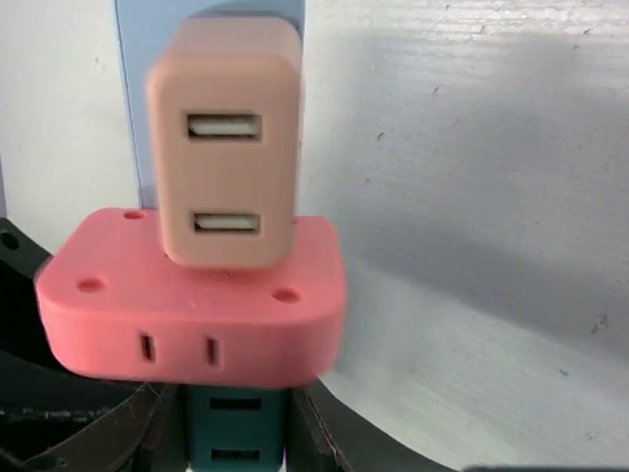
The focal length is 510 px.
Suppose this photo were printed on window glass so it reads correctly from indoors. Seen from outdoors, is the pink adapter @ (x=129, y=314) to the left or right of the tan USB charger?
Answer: Right
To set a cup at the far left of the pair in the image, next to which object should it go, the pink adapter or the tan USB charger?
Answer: The pink adapter
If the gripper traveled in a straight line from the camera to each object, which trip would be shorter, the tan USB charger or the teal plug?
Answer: The tan USB charger
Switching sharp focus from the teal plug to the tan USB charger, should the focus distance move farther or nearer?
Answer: Nearer
